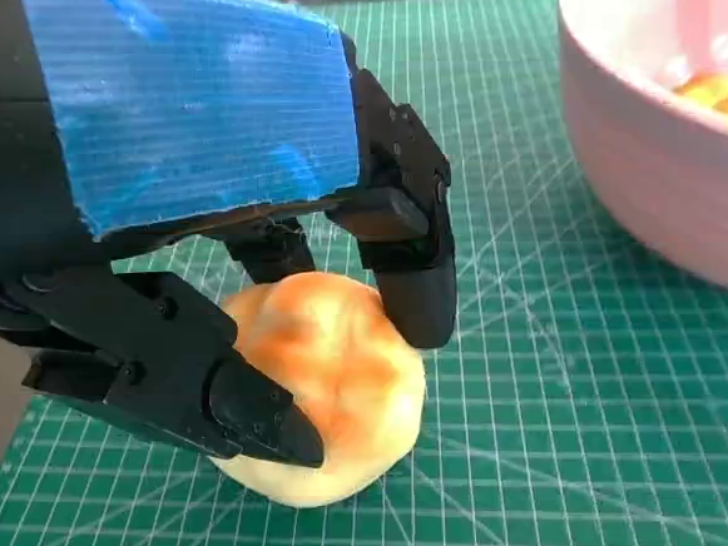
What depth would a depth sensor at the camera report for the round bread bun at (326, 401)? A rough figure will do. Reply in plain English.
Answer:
It's about 137 mm away.
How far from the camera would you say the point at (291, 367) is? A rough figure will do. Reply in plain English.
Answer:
About 138 mm from the camera.
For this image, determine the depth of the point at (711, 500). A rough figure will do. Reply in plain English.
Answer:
I'd estimate 149 mm.
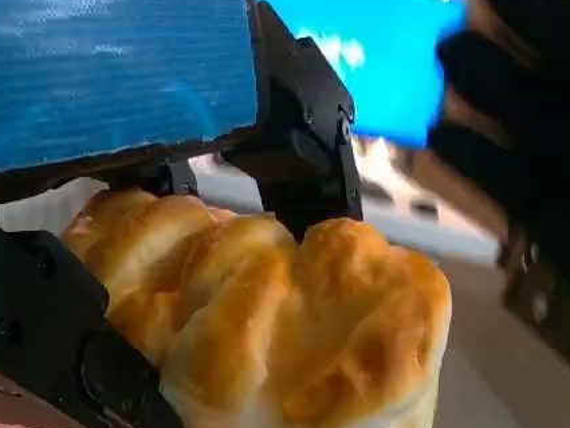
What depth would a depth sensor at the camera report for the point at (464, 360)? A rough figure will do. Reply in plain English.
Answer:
It's about 2175 mm away.
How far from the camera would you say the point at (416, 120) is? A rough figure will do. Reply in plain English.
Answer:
About 1183 mm from the camera.
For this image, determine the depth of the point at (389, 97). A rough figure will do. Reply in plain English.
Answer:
I'd estimate 1173 mm.
